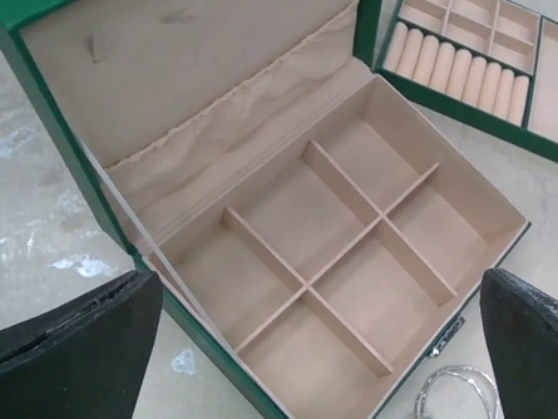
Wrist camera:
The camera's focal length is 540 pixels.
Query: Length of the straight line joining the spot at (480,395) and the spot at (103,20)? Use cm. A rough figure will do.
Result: 35cm
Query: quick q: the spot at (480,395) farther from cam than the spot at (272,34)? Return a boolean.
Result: True
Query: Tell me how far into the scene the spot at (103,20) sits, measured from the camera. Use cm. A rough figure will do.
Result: 24cm
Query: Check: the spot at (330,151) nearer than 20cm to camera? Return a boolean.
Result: False
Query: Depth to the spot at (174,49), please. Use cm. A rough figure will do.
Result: 28cm
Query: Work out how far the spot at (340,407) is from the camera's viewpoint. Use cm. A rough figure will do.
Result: 37cm
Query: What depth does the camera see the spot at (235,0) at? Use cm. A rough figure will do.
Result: 29cm
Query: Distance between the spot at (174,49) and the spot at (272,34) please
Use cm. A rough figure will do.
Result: 7cm
